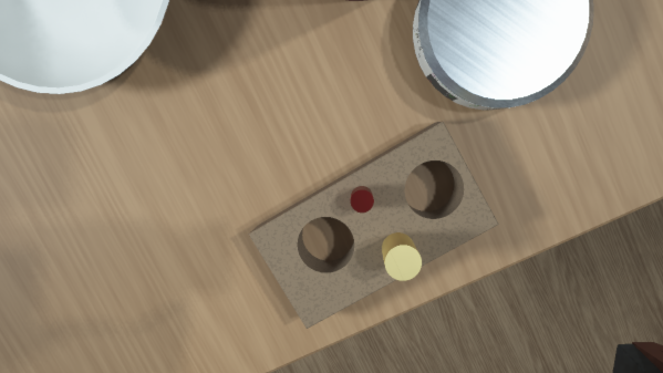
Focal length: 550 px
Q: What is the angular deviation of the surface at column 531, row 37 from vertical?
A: 90 degrees
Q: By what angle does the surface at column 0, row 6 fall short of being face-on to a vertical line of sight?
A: 38 degrees
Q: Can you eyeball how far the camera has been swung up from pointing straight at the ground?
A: 6 degrees
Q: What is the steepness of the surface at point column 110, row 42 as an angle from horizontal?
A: 31 degrees
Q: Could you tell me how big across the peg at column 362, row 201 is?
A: 1.2 cm
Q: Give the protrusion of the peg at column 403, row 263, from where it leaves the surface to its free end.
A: 3.3 cm
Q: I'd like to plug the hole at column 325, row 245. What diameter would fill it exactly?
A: 3.1 cm
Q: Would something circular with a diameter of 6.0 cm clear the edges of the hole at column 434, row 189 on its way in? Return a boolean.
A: False
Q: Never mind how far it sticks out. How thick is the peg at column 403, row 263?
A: 1.8 cm
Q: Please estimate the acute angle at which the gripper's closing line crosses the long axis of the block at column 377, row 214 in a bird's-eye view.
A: 29 degrees
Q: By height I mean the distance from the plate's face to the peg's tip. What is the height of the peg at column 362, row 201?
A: 1.9 cm
